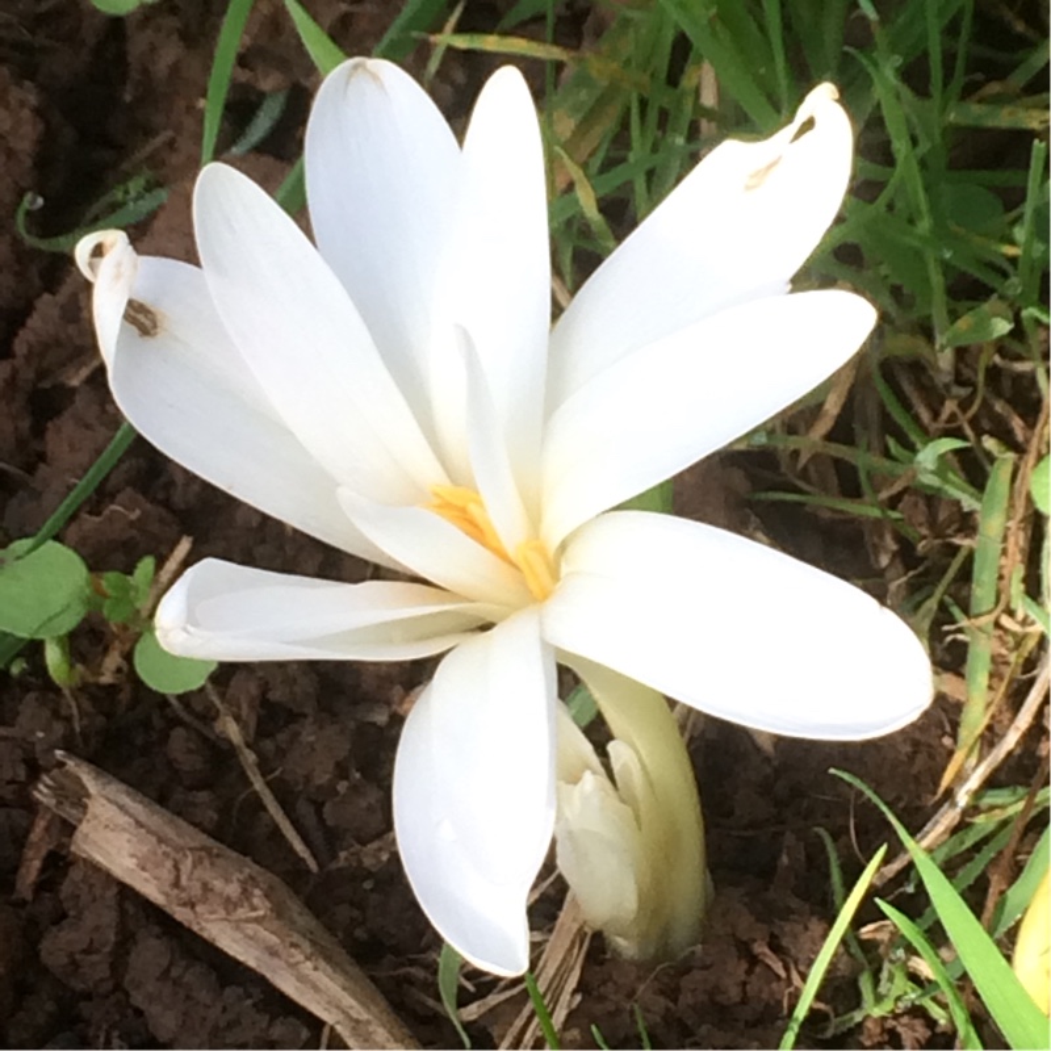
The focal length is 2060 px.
Let me know the length of the flower center. In metres, please.
0.014 m.
I'm curious how long the dry stick at pixel [259, 781] is. In metres, please.
0.025 m.
Any idea how wide the white crocus flower at pixel [498, 447] is in metres?
0.071 m.
